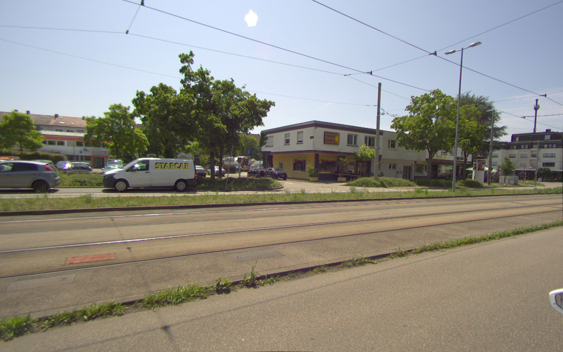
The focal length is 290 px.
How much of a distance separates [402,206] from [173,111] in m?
15.7

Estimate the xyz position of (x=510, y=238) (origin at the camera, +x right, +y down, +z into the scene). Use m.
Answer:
(5.77, 1.47, 7.36)

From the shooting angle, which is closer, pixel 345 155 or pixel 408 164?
pixel 345 155

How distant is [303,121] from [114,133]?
24.6 metres

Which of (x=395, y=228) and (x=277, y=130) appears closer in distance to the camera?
(x=395, y=228)

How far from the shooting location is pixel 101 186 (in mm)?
15848

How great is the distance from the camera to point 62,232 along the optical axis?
257 inches

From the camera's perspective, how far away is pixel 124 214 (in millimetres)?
8712

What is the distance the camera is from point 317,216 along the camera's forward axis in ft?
31.1

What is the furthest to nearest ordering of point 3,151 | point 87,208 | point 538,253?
point 3,151, point 87,208, point 538,253

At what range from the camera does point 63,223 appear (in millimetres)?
7380

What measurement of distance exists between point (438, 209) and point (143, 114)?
68.1 ft

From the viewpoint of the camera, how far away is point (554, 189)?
27989 millimetres

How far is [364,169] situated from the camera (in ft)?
120

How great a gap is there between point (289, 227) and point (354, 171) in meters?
33.9

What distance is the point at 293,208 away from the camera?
1115 centimetres

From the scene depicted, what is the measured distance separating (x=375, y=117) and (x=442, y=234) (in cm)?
2505

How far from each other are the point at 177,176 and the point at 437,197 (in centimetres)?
1555

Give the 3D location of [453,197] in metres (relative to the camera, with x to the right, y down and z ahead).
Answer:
(10.29, 1.14, 17.47)

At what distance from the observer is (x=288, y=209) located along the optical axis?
1077 cm

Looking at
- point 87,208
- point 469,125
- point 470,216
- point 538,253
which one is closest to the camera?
point 538,253

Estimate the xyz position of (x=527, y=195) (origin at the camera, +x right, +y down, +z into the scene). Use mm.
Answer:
(17455, 1213, 20687)

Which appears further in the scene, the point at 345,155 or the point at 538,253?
the point at 345,155
